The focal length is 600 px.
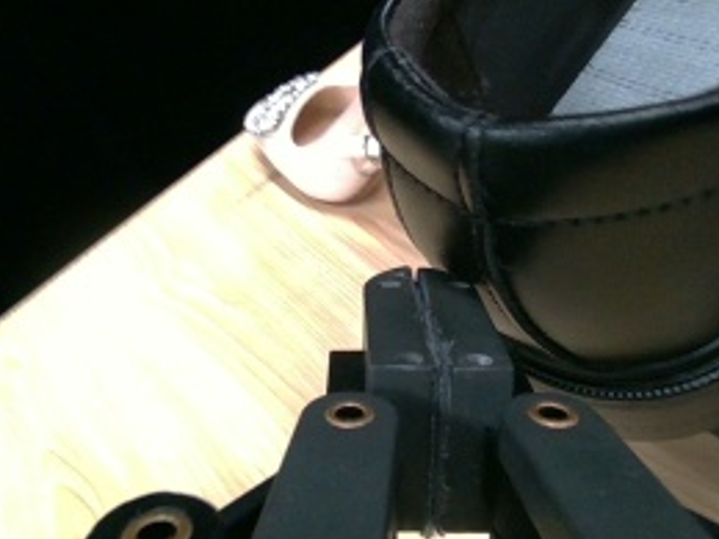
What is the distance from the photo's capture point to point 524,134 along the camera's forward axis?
9.3 centimetres

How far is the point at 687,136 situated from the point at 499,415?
0.156 feet

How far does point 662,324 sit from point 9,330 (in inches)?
17.08

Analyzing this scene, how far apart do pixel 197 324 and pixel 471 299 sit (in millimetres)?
286

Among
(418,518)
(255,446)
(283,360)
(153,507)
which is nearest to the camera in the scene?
(153,507)

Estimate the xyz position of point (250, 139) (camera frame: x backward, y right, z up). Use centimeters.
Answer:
(-47.3, -8.5, 10.1)

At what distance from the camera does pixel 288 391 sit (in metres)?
0.30

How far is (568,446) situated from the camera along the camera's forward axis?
0.07 meters

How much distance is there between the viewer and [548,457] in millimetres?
63

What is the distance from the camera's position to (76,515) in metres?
0.30

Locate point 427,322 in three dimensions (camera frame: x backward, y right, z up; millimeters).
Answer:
(-93, 11, -8)

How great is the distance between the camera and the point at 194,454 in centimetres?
29.8

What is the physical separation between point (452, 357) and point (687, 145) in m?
0.05

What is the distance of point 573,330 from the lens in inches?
4.21

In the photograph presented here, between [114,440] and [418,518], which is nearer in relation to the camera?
[418,518]

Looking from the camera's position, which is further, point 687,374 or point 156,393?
point 156,393

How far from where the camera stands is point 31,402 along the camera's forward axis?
0.36 m

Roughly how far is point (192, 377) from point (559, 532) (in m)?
0.30

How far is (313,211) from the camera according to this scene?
15.25 inches

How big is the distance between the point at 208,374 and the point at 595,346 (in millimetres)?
255

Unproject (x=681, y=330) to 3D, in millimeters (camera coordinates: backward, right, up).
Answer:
(-115, 63, -12)

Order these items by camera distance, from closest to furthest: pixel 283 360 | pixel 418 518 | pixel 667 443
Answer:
pixel 418 518 → pixel 667 443 → pixel 283 360

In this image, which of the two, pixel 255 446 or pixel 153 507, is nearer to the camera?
pixel 153 507
